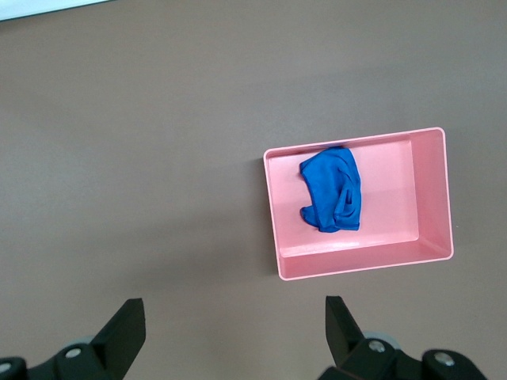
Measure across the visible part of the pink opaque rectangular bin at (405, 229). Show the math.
Real span ~ 33.3 cm
Edges: (272, 215), (447, 192)
Span in pixels = sqrt((447 - 272)**2 + (215 - 192)**2) = 177 px
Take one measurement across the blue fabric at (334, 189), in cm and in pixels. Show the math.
Real span ~ 10.1 cm
Edges: (308, 190), (360, 189)
Span in pixels = sqrt((360 - 308)**2 + (190 - 189)**2) = 52 px
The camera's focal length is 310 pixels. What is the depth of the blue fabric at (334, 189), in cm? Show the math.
Distance = focal length * real span / span in pixels = 310 * 10.1 / 52 = 60.2 cm
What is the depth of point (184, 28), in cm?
61.4
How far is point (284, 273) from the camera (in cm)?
58.7
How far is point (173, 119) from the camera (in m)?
0.632
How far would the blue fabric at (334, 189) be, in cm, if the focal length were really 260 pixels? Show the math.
Distance = focal length * real span / span in pixels = 260 * 10.1 / 52 = 50.5 cm
